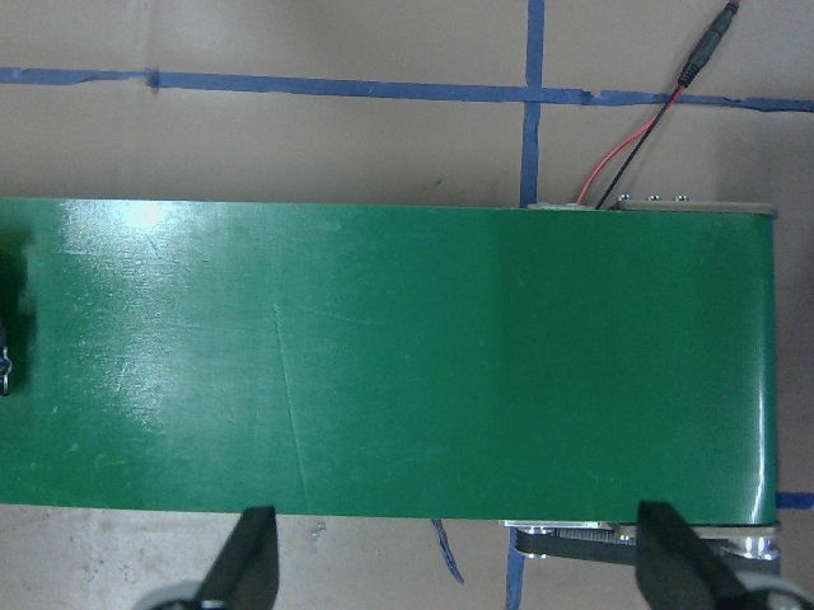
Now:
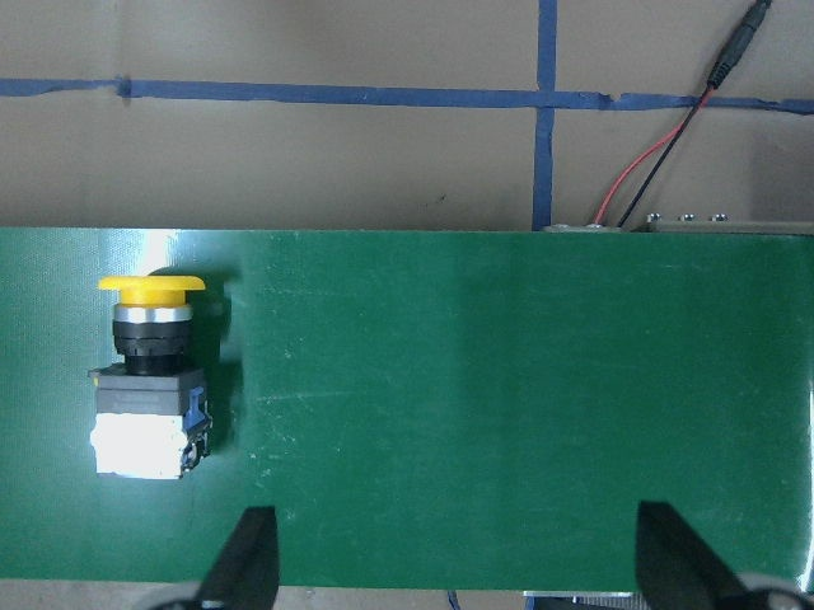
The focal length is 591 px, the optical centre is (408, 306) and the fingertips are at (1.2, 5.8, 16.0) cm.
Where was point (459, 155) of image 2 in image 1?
[455, 144]
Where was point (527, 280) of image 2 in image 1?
[513, 250]
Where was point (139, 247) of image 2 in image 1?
[174, 216]
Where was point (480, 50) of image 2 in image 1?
[474, 50]
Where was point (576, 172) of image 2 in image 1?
[559, 159]
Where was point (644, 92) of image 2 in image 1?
[621, 89]
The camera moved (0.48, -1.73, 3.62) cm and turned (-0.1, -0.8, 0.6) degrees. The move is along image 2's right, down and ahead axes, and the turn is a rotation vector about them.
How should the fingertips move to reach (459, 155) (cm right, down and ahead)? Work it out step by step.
Match in image 1: (455, 144)
Lens distortion: small
With the camera's turn undone = (455, 144) rotated by (0.1, 0.8, -0.6) degrees = (462, 142)
Shift in y = 142 - 155 = -13 px
Pixels from centre = 142 - 306 = -164 px
Depth = (focal length * move down - pixels from centre * move ahead) / shift = (591 * (-1.73) - (-164) * 3.62) / (-13) = (-1022.43 - (-593.68)) / (-13) = -428.75 / (-13) = 33.0 cm
Right of the camera = (x - centre x) * depth / focal length = (459 - 408) * 33.0 / 591 = 2.8 cm
Down from the camera = (y - centre y) * depth / focal length = (155 - 306) * 33.0 / 591 = -8.4 cm
Offset = (right, down, depth) - fingertips = (2.8, -8.4, 33.0) - (1.2, 5.8, 16.0) = (1.6, -14.2, 17.0) cm
Between the fingers? no
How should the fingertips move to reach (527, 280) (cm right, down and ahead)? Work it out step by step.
Match in image 1: (513, 250)
Lens distortion: small
With the camera's turn undone = (513, 250) rotated by (0.1, 0.8, -0.6) degrees = (521, 248)
Shift in y = 248 - 280 = -32 px
Pixels from centre = 248 - 306 = -58 px
Depth = (focal length * move down - pixels from centre * move ahead) / shift = (591 * (-1.73) - (-58) * 3.62) / (-32) = (-1022.43 - (-209.96)) / (-32) = -812.47 / (-32) = 25.4 cm
Right of the camera = (x - centre x) * depth / focal length = (527 - 408) * 25.4 / 591 = 5.1 cm
Down from the camera = (y - centre y) * depth / focal length = (280 - 306) * 25.4 / 591 = -1.1 cm
Offset = (right, down, depth) - fingertips = (5.1, -1.1, 25.4) - (1.2, 5.8, 16.0) = (3.9, -6.9, 9.4) cm
Between the fingers? no
